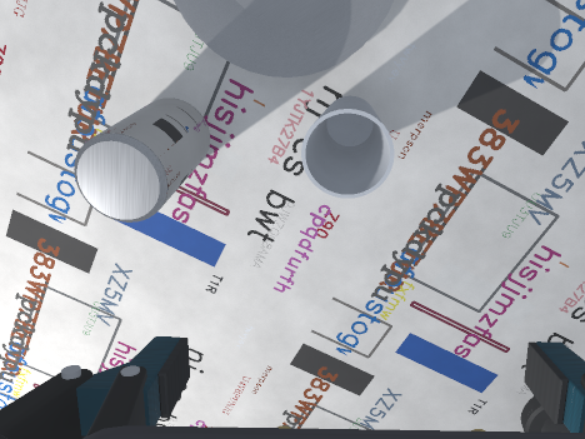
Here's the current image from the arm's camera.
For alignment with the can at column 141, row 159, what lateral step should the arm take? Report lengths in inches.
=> 5.3 in to the left
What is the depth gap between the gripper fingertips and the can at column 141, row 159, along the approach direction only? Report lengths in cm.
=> 20.3 cm
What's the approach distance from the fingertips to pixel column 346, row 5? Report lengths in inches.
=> 11.2 in
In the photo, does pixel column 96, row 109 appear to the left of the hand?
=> yes
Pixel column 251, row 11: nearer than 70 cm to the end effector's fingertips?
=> yes
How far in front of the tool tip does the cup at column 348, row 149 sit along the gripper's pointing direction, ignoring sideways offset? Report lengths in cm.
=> 30.9 cm
